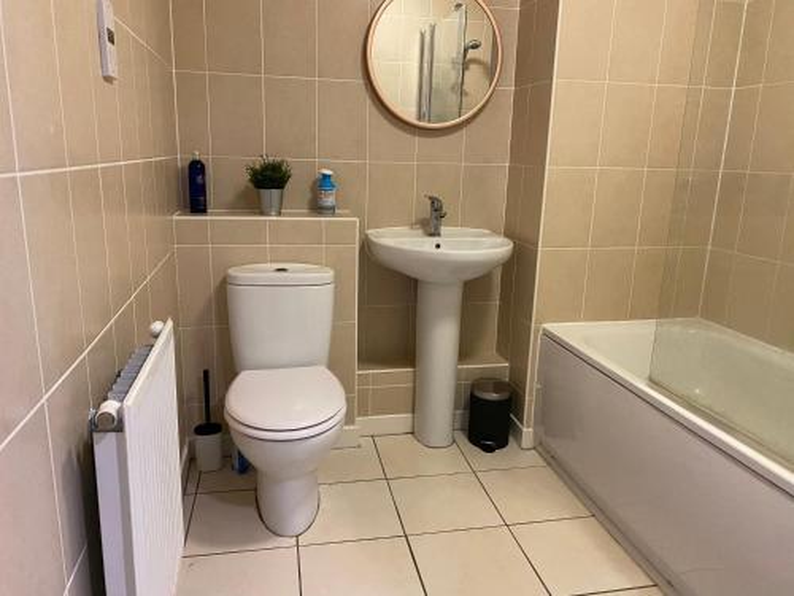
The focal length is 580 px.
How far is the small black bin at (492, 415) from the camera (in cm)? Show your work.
Edge pixels: (491, 377), (488, 452)
Physical size across the line of sight ≈ 31.3 cm
Size in pixels = sqrt((491 - 488)^2 + (452 - 377)^2) = 75 px
Depth = focal length * physical size / size in pixels = 580 * 31.3 / 75 = 242.1 cm
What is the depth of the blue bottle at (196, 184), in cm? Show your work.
Edge pixels: (196, 154), (198, 214)
Physical size across the line of sight ≈ 22.8 cm
Size in pixels = sqrt((198 - 196)^2 + (214 - 154)^2) = 60 px
Depth = focal length * physical size / size in pixels = 580 * 22.8 / 60 = 220.4 cm
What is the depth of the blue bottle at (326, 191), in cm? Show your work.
Edge pixels: (326, 169), (326, 213)
Physical size across the line of sight ≈ 17.9 cm
Size in pixels = 213 - 169 = 44 px
Depth = focal length * physical size / size in pixels = 580 * 17.9 / 44 = 236.0 cm
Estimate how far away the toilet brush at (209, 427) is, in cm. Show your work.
Edge pixels: (206, 368), (208, 471)
Physical size across the line of sight ≈ 39.6 cm
Size in pixels = sqrt((208 - 206)^2 + (471 - 368)^2) = 103 px
Depth = focal length * physical size / size in pixels = 580 * 39.6 / 103 = 223.0 cm
